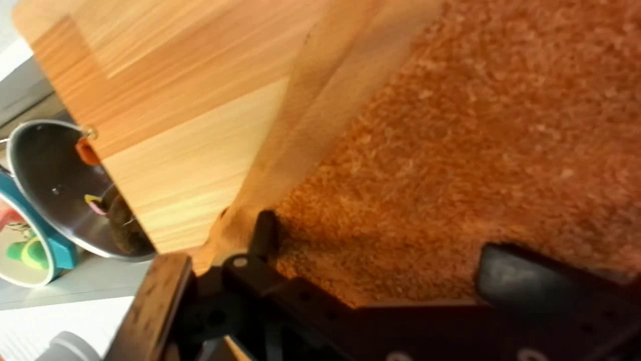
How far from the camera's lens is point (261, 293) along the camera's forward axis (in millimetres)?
95

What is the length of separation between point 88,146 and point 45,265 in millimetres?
179

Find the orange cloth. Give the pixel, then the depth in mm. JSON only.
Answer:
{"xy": [475, 146], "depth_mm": 113}

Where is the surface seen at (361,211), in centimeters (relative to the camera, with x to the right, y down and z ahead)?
(1.5, 1.1, 13.2)

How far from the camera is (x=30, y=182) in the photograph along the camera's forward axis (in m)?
0.281

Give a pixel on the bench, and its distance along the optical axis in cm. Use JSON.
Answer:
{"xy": [195, 107], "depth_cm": 15.2}

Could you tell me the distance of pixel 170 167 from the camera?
174mm

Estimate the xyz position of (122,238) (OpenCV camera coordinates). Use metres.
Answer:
(-0.152, 0.044, 0.283)

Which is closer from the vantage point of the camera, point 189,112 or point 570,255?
point 570,255

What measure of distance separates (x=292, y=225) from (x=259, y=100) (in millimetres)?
49

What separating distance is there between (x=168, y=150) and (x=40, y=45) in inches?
3.04

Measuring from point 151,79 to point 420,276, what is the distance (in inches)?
5.24

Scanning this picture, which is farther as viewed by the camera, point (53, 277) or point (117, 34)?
point (53, 277)

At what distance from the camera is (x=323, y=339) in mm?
77

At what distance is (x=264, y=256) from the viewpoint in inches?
4.67

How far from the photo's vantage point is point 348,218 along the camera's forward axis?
0.134 meters

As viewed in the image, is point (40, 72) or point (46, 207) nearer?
point (40, 72)

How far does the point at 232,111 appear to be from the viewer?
0.146 metres

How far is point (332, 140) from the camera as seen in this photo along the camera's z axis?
130 mm
